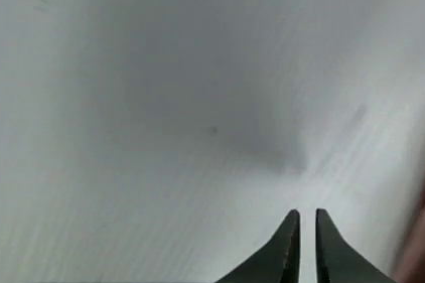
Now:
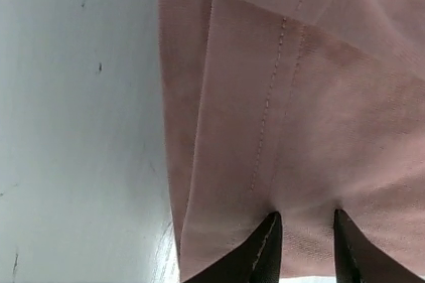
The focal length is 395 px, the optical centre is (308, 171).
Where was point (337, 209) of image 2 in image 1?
moved
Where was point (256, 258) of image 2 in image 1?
on the gripper
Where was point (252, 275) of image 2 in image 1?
on the gripper
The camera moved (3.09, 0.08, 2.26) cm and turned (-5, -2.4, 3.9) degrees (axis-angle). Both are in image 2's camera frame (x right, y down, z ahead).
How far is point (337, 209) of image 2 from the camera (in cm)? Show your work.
Match in image 1: it moved, so can't triangulate
Estimated depth ~ 14.7 cm
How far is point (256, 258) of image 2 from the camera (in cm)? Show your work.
Match in image 1: it moves with the camera, so can't triangulate
Estimated depth ~ 9.7 cm
